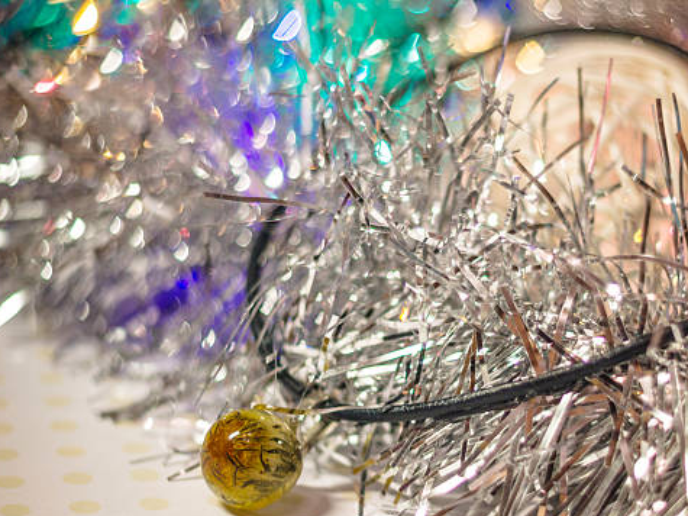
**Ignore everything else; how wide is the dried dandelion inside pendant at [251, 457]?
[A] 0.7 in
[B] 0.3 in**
[A] 0.7 in

